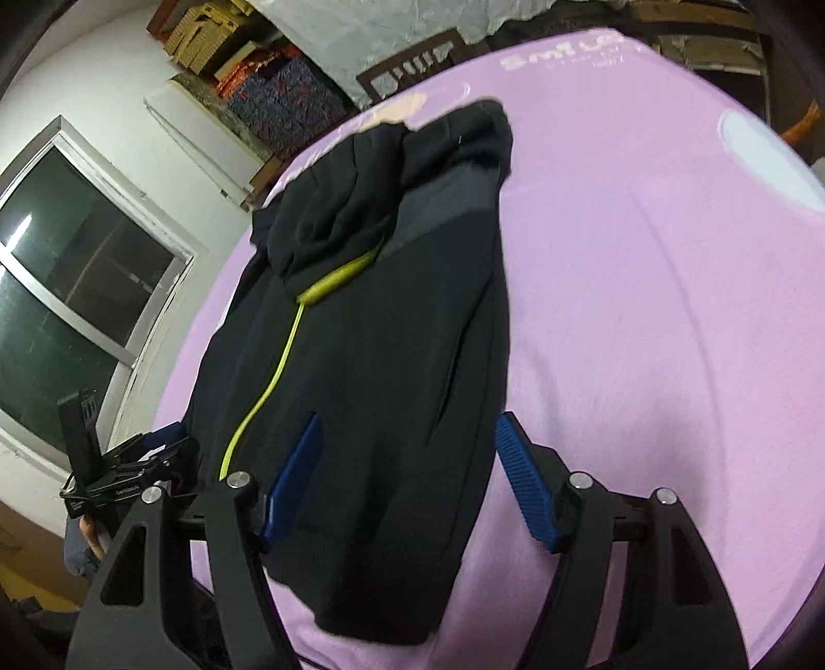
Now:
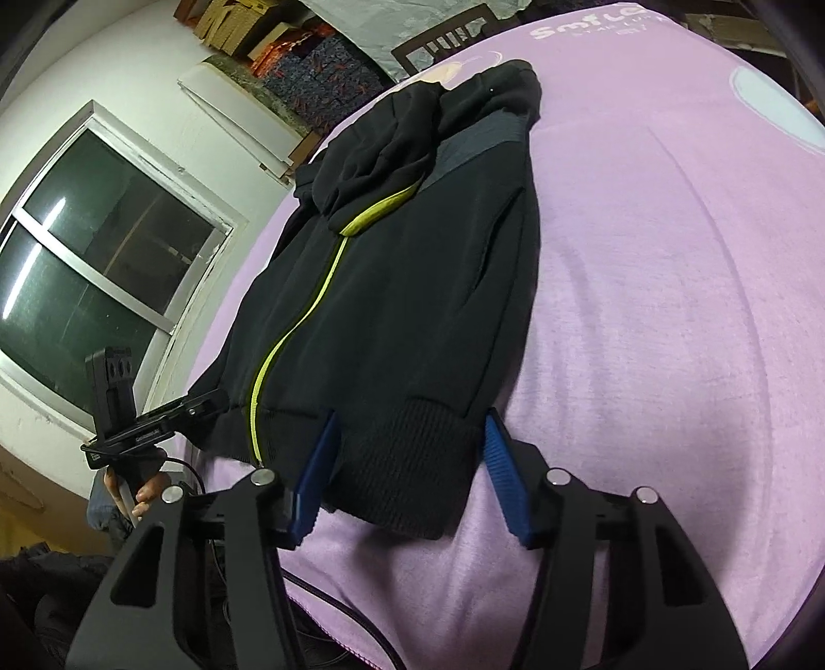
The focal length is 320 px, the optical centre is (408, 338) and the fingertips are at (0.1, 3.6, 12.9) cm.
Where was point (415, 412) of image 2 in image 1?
[391, 556]
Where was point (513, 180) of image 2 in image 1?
[481, 270]
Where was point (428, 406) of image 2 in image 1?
[404, 552]
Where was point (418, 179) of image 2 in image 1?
[377, 244]
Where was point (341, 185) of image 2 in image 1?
[297, 248]
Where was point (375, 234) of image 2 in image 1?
[333, 306]
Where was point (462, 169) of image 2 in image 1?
[425, 240]
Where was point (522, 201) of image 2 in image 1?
[491, 299]
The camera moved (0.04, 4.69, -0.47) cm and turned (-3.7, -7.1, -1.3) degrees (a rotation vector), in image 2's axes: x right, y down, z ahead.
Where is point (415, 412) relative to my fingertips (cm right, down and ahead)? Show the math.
In image 1: (391, 556)
Lens distortion: too large to triangulate
Estimated depth ≈ 11.7 cm
Right of the camera = (x − centre x) × depth ÷ focal length = (415 − 408) × 11.7 ÷ 320 = 0.3 cm
Down from the camera = (y − centre y) × depth ÷ focal length = (412 − 338) × 11.7 ÷ 320 = 2.7 cm
Offset = (right, down, depth) − fingertips = (0.3, 2.7, 11.7) − (0.1, 3.6, 12.9) = (0.2, -0.9, -1.2) cm
Would closing now pinch that exact spot? maybe
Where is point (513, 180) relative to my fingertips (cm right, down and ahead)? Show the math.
In image 1: (481, 270)
Lens distortion: too large to triangulate
Estimated depth ≈ 17.0 cm
Right of the camera ≈ 6.4 cm
Down from the camera ≈ -9.7 cm
Offset = (right, down, depth) − fingertips = (6.4, -9.7, 17.0) − (0.1, 3.6, 12.9) = (6.3, -13.3, 4.1) cm
Would closing now pinch that exact spot? no
